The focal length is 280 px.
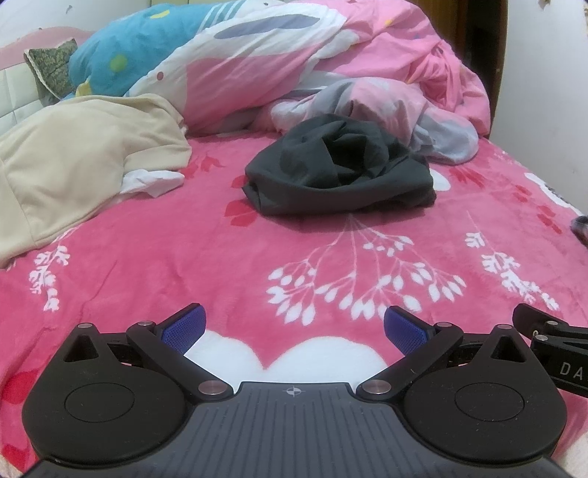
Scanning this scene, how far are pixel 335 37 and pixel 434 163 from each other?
38.2 centimetres

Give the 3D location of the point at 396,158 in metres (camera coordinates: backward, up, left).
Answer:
(-0.358, 0.113, -0.143)

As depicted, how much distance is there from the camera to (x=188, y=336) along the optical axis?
11.7 cm

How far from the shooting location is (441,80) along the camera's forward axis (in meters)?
0.734

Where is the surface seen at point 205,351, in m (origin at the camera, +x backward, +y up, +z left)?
(-0.197, -0.088, 0.070)

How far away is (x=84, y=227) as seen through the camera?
1.067 ft

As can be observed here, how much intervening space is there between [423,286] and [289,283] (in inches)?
5.40

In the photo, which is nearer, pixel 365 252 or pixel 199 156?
pixel 365 252

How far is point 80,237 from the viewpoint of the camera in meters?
0.307

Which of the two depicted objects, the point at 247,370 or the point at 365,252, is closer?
the point at 247,370

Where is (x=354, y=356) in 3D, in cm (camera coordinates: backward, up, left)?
(-20.1, -9.2, -4.8)

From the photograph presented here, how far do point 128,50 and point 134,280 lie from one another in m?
0.619

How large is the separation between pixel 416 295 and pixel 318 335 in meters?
0.108

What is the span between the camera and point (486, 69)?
1.517 meters

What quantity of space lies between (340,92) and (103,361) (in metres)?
0.570

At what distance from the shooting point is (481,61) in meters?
1.567

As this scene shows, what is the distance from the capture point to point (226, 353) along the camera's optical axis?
198mm

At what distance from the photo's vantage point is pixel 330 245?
0.316 meters

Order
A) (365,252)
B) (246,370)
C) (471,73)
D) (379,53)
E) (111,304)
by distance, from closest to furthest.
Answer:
(246,370) → (111,304) → (365,252) → (379,53) → (471,73)

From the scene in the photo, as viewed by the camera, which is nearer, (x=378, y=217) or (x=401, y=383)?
(x=401, y=383)

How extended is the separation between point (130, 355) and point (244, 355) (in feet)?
0.429

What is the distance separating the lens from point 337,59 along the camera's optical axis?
1.892 ft

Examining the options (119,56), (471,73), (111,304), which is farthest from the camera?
(471,73)
